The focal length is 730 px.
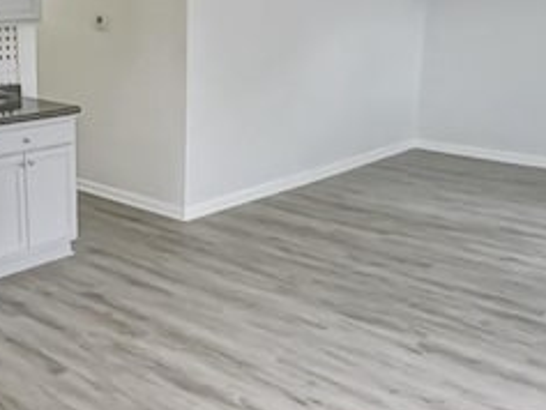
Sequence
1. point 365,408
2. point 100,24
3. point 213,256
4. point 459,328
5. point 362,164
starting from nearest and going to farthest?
point 365,408 → point 459,328 → point 213,256 → point 100,24 → point 362,164

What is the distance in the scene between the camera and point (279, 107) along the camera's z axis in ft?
19.8

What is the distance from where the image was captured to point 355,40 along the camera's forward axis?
22.3 feet

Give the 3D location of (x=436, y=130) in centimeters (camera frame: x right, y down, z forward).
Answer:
(176, -83, 807)

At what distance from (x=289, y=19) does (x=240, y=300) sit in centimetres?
275

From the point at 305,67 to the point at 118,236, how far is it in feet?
7.47

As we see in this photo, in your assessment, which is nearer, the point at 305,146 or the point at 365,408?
the point at 365,408

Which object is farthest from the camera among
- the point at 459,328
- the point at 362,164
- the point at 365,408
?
the point at 362,164

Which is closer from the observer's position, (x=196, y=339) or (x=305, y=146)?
(x=196, y=339)

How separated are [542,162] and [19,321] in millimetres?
5533

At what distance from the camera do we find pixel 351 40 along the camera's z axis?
22.1ft

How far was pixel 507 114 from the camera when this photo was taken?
297 inches

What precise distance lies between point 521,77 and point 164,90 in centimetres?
389

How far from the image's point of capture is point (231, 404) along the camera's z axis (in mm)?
3095

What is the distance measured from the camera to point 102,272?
4.38 meters

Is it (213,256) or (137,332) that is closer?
(137,332)

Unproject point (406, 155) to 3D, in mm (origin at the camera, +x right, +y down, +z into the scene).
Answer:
(1386, -537, 7812)

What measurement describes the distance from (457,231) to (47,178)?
9.60 ft

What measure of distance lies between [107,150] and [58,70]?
0.87 m

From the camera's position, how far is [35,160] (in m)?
4.22

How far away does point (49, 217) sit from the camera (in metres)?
4.37

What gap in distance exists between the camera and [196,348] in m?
3.54

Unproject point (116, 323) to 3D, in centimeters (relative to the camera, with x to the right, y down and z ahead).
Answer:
(-81, 60, 376)
